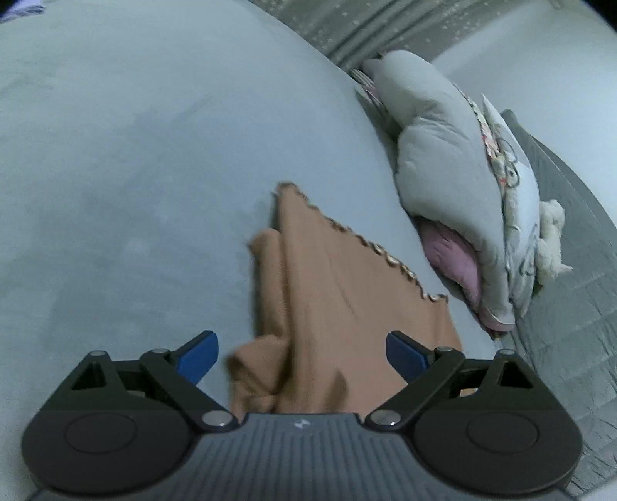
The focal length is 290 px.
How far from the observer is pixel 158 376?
0.07m

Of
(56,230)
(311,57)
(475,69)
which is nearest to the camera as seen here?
(56,230)

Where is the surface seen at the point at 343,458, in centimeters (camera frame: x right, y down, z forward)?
(0.8, 3.8, 4.6)

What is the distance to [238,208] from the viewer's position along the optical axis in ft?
0.76

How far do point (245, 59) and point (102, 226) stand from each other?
0.42 meters

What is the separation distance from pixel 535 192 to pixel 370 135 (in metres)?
0.51

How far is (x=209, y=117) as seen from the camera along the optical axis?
260 millimetres

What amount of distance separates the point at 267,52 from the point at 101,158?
53.3 centimetres

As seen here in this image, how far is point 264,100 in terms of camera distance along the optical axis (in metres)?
0.37

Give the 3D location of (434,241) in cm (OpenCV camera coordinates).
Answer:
(27.3, -4.9, 54.2)

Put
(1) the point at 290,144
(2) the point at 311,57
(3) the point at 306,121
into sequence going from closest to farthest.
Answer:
1. (1) the point at 290,144
2. (3) the point at 306,121
3. (2) the point at 311,57

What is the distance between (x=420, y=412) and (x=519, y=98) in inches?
81.17

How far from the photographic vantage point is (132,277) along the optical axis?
144 millimetres

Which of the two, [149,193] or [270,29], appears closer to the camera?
[149,193]

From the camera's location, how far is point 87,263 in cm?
12.7

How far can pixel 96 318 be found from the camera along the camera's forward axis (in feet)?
0.39

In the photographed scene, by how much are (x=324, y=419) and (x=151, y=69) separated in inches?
13.68

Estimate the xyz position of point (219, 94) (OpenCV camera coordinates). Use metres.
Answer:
(-0.099, -0.207, 0.294)

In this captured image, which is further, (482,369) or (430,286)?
(430,286)

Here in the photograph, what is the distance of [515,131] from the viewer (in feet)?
3.48

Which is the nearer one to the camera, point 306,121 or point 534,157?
point 306,121

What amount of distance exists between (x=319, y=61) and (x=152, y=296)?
103.2cm

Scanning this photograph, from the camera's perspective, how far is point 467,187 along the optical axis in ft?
1.65
